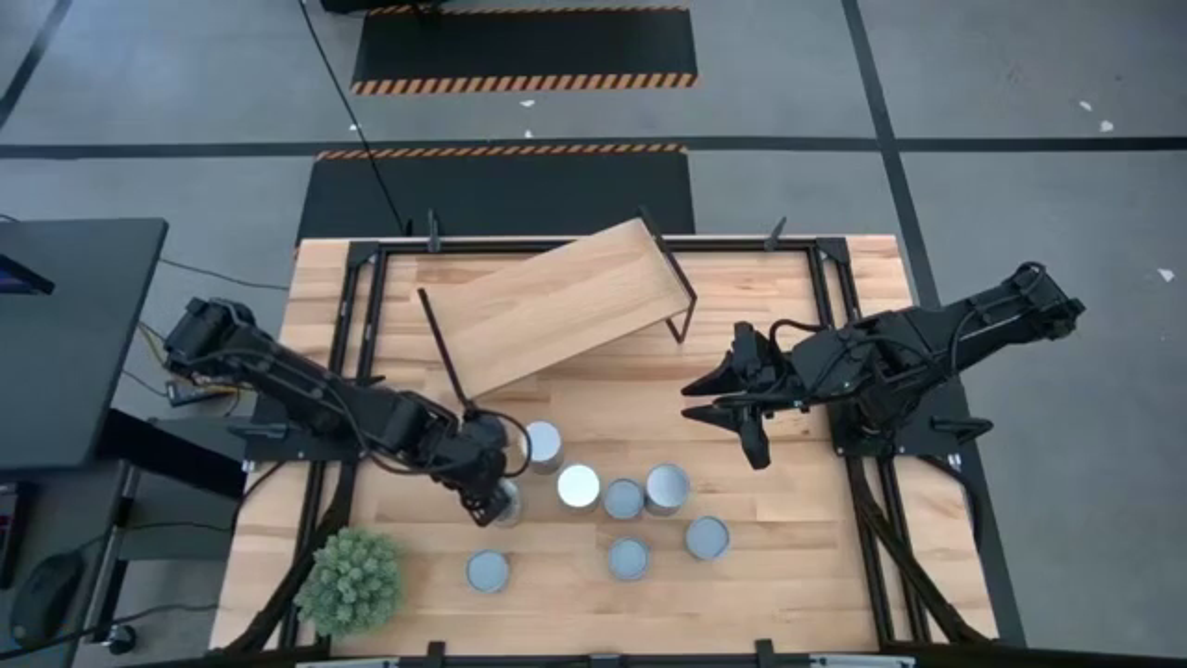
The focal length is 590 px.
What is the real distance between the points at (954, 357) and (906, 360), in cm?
26.6
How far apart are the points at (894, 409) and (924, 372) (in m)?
0.285
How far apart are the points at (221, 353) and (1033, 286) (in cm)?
90.2
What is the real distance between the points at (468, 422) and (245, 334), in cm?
30.4
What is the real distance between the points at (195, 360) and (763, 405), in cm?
63.7
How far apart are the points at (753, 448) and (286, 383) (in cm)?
51.5
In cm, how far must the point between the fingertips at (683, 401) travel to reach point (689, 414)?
2.3
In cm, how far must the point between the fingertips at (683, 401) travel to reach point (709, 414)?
4.7
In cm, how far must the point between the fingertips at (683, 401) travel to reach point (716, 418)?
5.0
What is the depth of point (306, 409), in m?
0.873
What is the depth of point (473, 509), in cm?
78.8
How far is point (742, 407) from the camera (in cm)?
68.3
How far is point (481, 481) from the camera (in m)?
0.708
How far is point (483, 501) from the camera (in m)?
0.789
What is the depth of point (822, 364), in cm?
57.8
